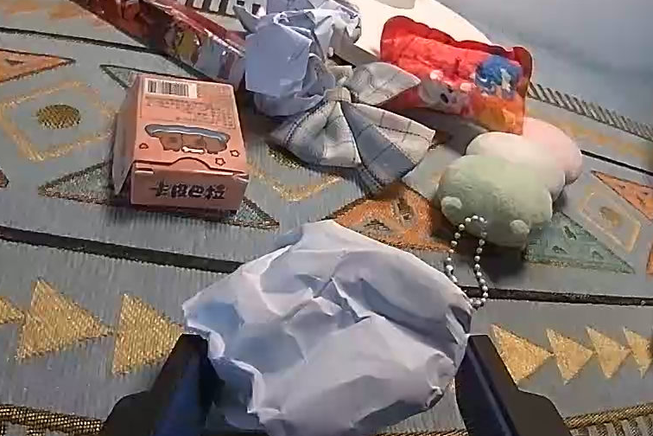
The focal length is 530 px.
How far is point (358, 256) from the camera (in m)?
0.12
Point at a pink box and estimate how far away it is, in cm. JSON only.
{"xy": [180, 143], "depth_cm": 17.9}
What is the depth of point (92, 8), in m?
0.26
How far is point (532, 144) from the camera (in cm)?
25.3
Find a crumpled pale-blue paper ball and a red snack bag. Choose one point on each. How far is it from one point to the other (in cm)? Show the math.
Crumpled pale-blue paper ball: at (332, 329), depth: about 11.4 cm
Red snack bag: at (457, 73), depth: about 26.6 cm
Offset in the image plane: about 11.7 cm
Depth offset = 26.6 - 11.4 = 15.2 cm
Distance = sqrt(offset in the image plane^2 + depth offset^2) = sqrt(11.7^2 + 15.2^2) = 19.2 cm
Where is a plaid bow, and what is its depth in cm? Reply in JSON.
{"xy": [349, 125], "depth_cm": 23.1}
